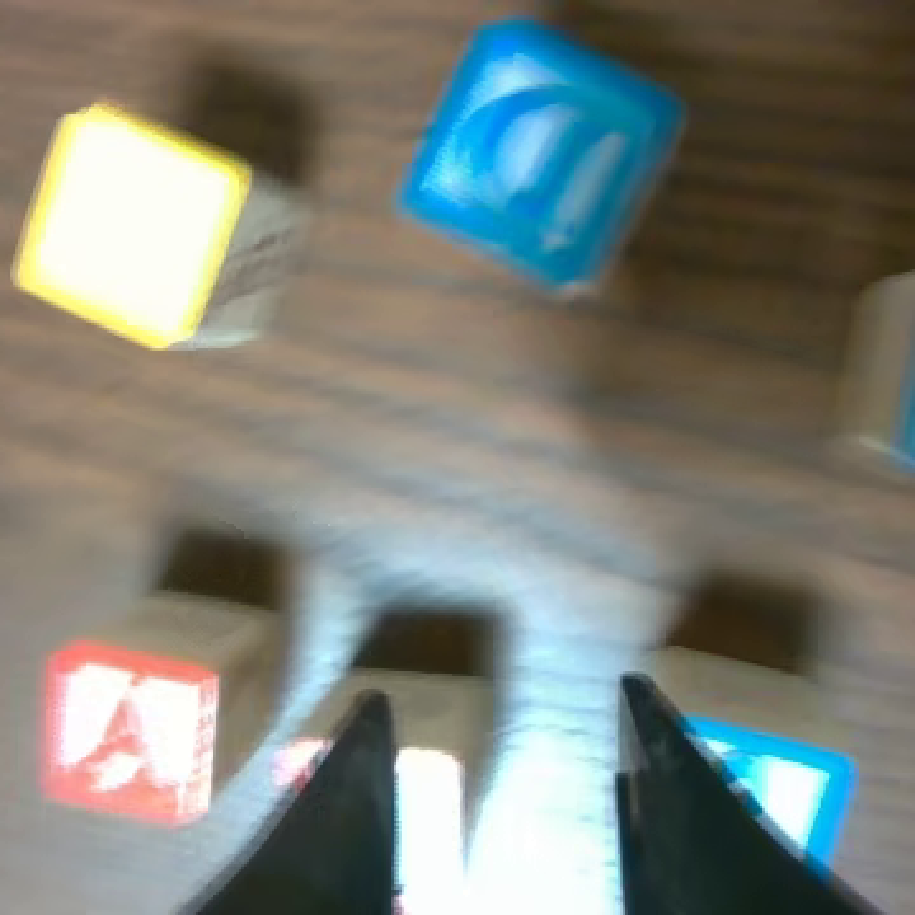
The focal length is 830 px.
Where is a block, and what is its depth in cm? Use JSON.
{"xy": [552, 135], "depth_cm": 11.9}
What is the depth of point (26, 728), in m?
0.183
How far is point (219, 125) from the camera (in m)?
0.157
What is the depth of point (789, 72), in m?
0.141
